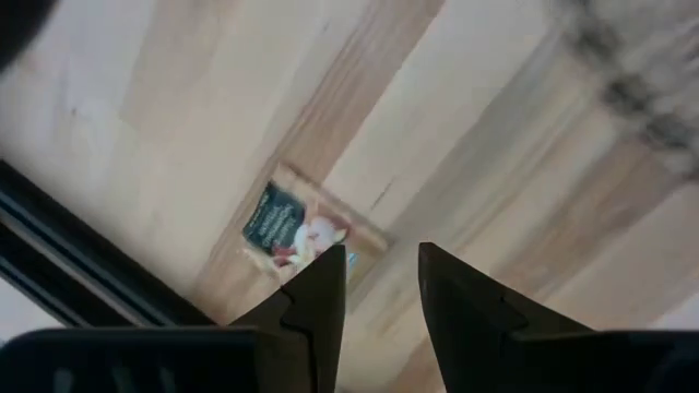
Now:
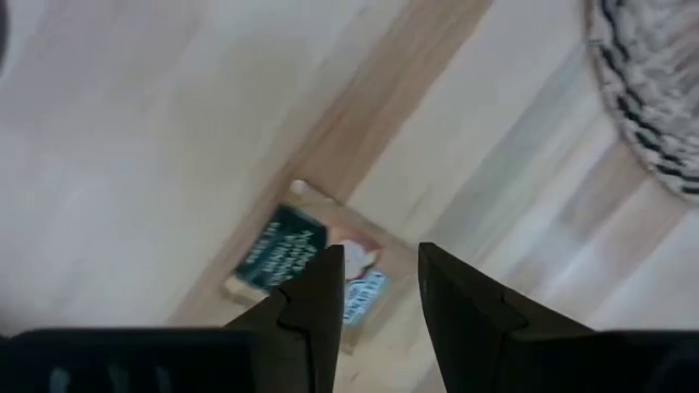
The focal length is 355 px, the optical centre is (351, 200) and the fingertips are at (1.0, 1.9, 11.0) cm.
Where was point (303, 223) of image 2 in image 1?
[286, 198]
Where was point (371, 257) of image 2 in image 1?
[342, 233]
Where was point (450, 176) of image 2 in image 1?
[416, 166]
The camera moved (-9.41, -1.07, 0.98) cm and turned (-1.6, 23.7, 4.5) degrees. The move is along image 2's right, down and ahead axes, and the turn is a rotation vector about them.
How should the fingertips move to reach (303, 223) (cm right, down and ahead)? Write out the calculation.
In image 1: (286, 198)
Lens distortion: small
With the camera's turn undone = (286, 198) rotated by (1.6, -23.7, -4.5) degrees = (111, 199)
Disparity in x = 111 - 303 = -192 px
Pixels from centre = 111 - 351 = -240 px
Depth = (focal length × move right - pixels from centre × move ahead) / disparity = (355 × (-9.41) - (-240) × 0.98) / (-192) = (-3340.55 - (-235.2)) / (-192) = -3105.35 / (-192) = 16.2 cm
Right of the camera = (x - centre x) × depth / focal length = (303 - 351) × 16.2 / 355 = -2.2 cm
Down from the camera = (y - centre y) × depth / focal length = (223 - 200) × 16.2 / 355 = 1.0 cm
Offset = (right, down, depth) - fingertips = (-2.2, 1.0, 16.2) - (1.0, 1.9, 11.0) = (-3.2, -0.9, 5.2) cm
Between the fingers? no
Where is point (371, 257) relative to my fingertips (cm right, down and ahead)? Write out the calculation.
In image 1: (342, 233)
Lens distortion: small
With the camera's turn undone = (342, 233) rotated by (1.6, -23.7, -4.5) degrees = (187, 233)
Disparity in x = 187 - 371 = -184 px
Pixels from centre = 187 - 351 = -164 px
Depth = (focal length × move right - pixels from centre × move ahead) / disparity = (355 × (-9.41) - (-164) × 0.98) / (-184) = (-3340.55 - (-160.72)) / (-184) = -3179.83 / (-184) = 17.3 cm
Right of the camera = (x - centre x) × depth / focal length = (371 - 351) × 17.3 / 355 = 1.0 cm
Down from the camera = (y - centre y) × depth / focal length = (257 - 200) × 17.3 / 355 = 2.8 cm
Offset = (right, down, depth) - fingertips = (1.0, 2.8, 17.3) - (1.0, 1.9, 11.0) = (0.0, 0.9, 6.3) cm
Between the fingers? no
